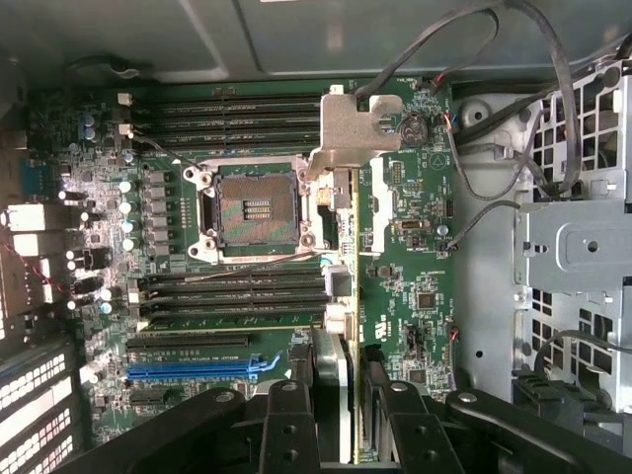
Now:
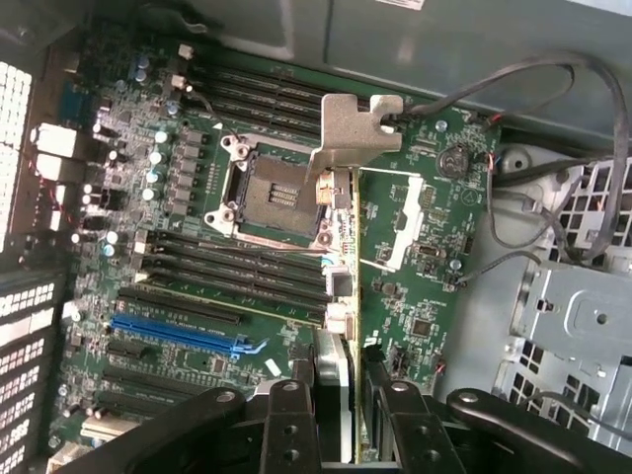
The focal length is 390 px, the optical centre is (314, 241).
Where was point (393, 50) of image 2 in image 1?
[318, 42]
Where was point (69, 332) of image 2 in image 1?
[91, 395]
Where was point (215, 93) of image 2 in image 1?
[165, 130]
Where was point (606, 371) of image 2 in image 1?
[612, 296]
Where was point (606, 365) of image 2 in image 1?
[611, 290]
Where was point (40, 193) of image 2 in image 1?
[27, 271]
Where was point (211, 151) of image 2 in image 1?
[177, 187]
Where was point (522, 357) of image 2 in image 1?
[534, 303]
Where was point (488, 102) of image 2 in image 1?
[429, 64]
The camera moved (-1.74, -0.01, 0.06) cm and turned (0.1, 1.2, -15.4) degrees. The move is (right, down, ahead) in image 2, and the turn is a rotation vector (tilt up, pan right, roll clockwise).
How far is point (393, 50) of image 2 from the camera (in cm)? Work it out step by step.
Same point in image 1: (318, 42)
Lens distortion: small
Without the rotation = (318, 42) rotated by (-0.1, -1.2, 15.4) degrees = (362, 50)
Parallax in x = 362 - 393 = -31 px
Pixels from centre = 362 - 314 = 48 px
Depth = (focal length * move right - pixels from centre * move ahead) / parallax = (390 * (-1.74) - 48 * 0.06) / (-31) = (-678.6 - 2.88) / (-31) = -681.48 / (-31) = 22.0 cm
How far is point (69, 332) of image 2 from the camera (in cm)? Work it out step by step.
Same point in image 1: (91, 395)
Lens distortion: small
Without the rotation = (91, 395) rotated by (-0.1, -1.2, 15.4) degrees = (46, 331)
Parallax in x = 46 - 69 = -23 px
Pixels from centre = 46 - 314 = -268 px
Depth = (focal length * move right - pixels from centre * move ahead) / parallax = (390 * (-1.74) - (-268) * 0.06) / (-23) = (-678.6 - (-16.08)) / (-23) = -662.52 / (-23) = 28.8 cm
